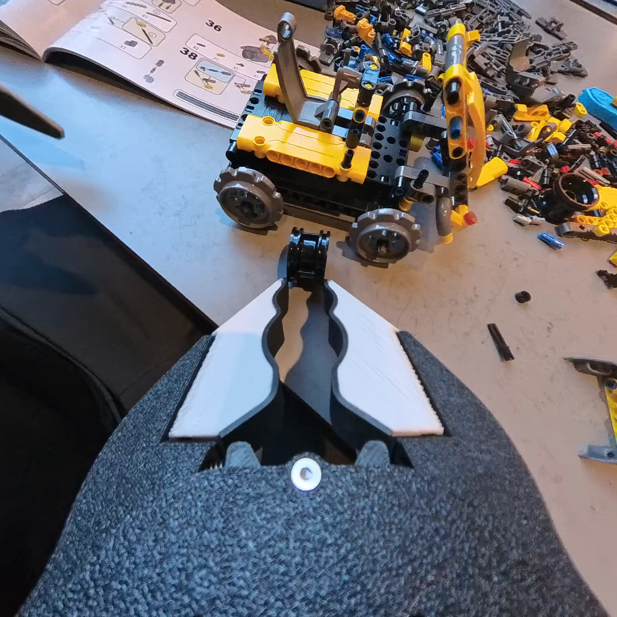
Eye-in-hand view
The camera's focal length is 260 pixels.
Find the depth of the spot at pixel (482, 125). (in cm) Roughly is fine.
13
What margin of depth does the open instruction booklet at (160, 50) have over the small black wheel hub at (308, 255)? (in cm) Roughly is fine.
6
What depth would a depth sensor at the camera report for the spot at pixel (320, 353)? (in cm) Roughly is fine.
15
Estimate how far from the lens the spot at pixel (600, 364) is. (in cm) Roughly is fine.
15
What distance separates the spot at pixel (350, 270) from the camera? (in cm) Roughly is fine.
17
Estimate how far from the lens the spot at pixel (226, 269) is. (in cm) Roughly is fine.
16
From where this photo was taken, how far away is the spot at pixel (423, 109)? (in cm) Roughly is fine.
16
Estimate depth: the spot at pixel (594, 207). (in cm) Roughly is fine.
20
